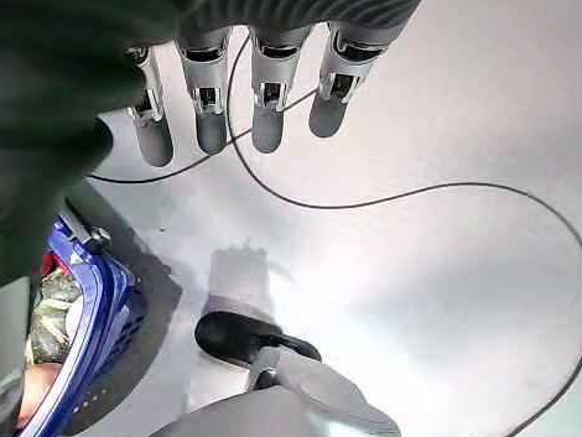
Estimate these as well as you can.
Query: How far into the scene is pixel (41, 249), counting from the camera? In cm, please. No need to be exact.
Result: 7 centimetres
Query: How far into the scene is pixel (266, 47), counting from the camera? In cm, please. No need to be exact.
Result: 14 centimetres
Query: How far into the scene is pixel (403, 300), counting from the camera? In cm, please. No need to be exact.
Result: 63 centimetres
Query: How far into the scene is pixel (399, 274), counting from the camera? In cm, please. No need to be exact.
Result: 64 centimetres
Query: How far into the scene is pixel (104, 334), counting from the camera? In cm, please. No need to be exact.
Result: 28 centimetres
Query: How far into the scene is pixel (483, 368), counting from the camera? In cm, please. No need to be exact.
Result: 62 centimetres
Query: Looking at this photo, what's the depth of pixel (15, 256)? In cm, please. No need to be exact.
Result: 6 centimetres
